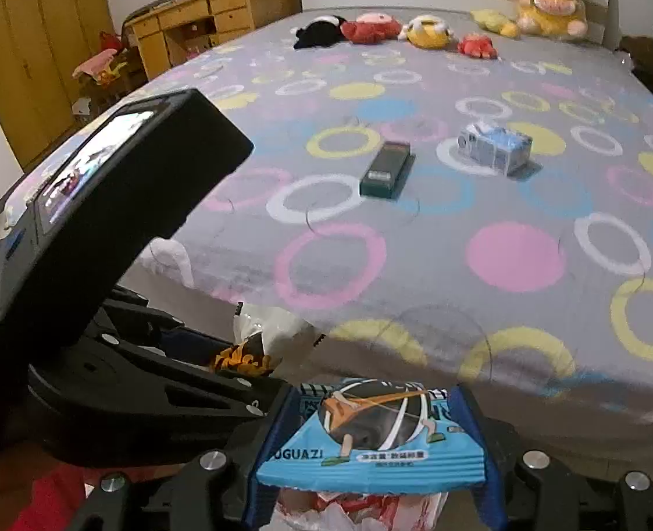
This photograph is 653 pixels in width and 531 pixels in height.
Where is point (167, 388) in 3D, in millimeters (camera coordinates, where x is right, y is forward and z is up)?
(-50, 97, -36)

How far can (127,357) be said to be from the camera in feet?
0.341

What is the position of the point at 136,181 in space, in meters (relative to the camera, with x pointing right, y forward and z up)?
(-0.047, 0.078, 0.021)

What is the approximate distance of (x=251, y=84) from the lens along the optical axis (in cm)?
80.3

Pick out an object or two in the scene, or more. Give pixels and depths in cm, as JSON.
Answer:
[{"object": "dark green box", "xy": [386, 168], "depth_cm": 40.7}, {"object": "bed", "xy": [523, 256], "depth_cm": 30.8}, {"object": "blue snack packet", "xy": [377, 455], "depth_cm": 7.1}]

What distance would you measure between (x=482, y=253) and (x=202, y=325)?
1.212ft

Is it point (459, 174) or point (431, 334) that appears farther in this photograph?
point (459, 174)

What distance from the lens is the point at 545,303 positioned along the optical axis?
26.8 centimetres

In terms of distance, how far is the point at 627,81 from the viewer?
30.48 inches

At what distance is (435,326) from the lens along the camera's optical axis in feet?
0.929

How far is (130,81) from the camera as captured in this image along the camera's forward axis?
2214 millimetres

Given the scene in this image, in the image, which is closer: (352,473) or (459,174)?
(352,473)

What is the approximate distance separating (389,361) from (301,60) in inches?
36.32

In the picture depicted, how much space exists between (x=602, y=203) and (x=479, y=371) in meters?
0.298

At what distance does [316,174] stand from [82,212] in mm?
394

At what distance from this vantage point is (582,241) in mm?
313

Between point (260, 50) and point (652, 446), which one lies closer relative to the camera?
point (652, 446)

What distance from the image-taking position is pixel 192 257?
38.6 cm
